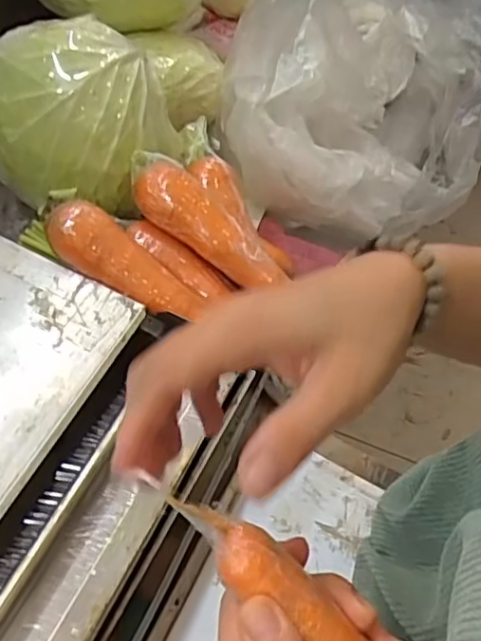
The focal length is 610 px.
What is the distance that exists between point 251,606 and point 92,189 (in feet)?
1.32

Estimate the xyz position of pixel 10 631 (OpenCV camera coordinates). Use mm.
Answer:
(-128, 173, 337)

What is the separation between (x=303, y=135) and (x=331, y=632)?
1.508 feet

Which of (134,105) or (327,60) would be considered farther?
(327,60)

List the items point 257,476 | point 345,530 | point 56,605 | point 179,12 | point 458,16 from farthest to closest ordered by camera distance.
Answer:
point 458,16
point 179,12
point 345,530
point 56,605
point 257,476

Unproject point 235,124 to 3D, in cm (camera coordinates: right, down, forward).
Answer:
(-0.5, -19.4, 59.8)

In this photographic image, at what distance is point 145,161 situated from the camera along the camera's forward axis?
50.5cm

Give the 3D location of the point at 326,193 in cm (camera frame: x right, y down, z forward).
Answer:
(8.3, -12.2, 58.6)

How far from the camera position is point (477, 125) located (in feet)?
2.31

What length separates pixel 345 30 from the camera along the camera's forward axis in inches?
25.03

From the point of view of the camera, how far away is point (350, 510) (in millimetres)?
436

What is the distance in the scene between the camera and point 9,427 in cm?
39.9

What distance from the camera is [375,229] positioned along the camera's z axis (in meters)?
0.62

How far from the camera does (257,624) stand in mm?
228

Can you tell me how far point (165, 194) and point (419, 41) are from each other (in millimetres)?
431

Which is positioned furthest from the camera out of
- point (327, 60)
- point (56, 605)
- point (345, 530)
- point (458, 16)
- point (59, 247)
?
point (458, 16)

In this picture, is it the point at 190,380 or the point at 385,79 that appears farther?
the point at 385,79

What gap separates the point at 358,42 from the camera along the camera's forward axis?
2.201ft

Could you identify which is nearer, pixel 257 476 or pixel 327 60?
pixel 257 476

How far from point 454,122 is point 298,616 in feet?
2.02

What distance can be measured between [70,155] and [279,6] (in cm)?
30.2

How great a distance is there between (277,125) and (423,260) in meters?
0.36

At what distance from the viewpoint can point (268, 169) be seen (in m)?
0.60
